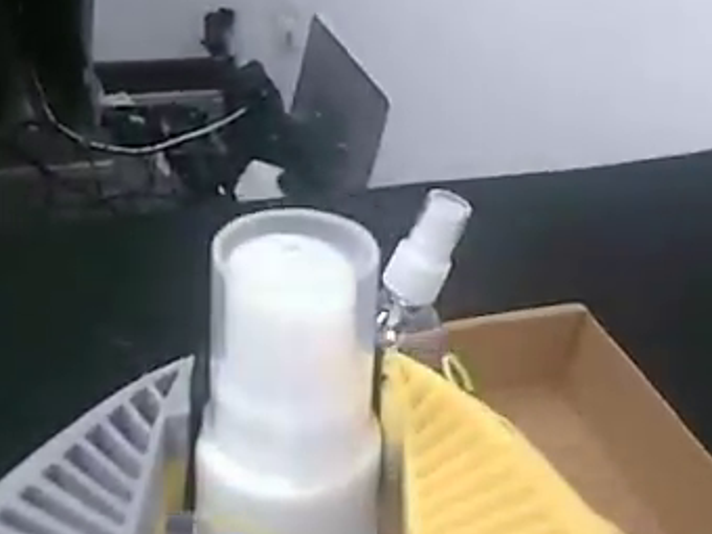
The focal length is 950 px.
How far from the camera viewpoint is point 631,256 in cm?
61.4

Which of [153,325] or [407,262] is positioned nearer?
[407,262]

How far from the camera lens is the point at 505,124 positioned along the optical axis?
1.07 meters

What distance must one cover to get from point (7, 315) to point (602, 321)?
0.33m

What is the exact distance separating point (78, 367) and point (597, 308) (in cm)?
29.9

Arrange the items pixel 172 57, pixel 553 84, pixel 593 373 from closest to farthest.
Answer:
pixel 593 373 < pixel 553 84 < pixel 172 57

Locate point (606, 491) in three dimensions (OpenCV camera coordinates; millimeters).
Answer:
(119, 106, 468)

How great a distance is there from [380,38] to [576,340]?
33.53 inches

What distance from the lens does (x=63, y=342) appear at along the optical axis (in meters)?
0.47

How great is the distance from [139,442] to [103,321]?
1.294 ft

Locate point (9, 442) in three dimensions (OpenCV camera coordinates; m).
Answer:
(-0.153, 0.077, 0.421)

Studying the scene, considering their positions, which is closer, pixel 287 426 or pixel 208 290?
pixel 287 426

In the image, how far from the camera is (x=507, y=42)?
103.9 cm

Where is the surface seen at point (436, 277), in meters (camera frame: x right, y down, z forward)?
(0.031, 0.004, 0.367)

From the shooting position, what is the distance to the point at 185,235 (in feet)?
1.78

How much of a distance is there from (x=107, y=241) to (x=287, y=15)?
105.3 cm

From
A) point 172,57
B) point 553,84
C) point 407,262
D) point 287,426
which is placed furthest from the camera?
point 172,57

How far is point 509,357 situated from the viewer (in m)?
0.49

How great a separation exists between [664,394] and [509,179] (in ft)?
0.63

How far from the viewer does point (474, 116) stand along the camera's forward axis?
1.12m

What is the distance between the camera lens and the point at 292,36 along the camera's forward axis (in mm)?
1514

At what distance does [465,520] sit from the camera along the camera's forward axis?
98 mm

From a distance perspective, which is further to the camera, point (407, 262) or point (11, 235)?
point (11, 235)
